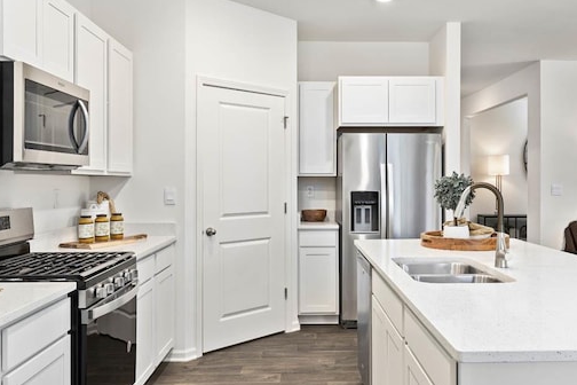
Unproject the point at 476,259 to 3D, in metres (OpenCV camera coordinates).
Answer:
(0.91, 0.32, 2.29)

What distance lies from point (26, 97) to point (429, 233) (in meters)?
2.21

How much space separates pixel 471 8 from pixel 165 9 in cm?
243

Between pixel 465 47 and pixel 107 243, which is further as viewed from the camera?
pixel 465 47

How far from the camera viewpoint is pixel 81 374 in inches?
77.7

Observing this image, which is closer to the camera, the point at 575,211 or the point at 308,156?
the point at 308,156

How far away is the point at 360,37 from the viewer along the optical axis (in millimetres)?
4688

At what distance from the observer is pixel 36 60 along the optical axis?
2.23 metres

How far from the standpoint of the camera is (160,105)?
3545 millimetres

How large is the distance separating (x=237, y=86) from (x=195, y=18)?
581 mm

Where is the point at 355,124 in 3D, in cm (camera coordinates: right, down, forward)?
(61, -62, 430)

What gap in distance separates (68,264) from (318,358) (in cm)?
197

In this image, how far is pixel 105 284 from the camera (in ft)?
7.04

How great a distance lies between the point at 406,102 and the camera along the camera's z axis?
14.1 ft

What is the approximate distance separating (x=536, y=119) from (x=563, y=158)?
0.55 meters

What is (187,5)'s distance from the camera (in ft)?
11.6

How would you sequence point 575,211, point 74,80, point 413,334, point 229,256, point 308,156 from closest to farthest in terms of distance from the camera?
point 413,334 → point 74,80 → point 229,256 → point 308,156 → point 575,211

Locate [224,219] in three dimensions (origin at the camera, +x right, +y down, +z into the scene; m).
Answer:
(-0.49, 0.21, 3.76)

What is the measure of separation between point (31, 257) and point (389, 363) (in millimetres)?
1793

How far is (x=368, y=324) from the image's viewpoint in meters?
2.67

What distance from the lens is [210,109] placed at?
12.0 ft

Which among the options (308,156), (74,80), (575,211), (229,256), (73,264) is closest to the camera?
(73,264)

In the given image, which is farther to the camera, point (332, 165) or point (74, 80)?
point (332, 165)
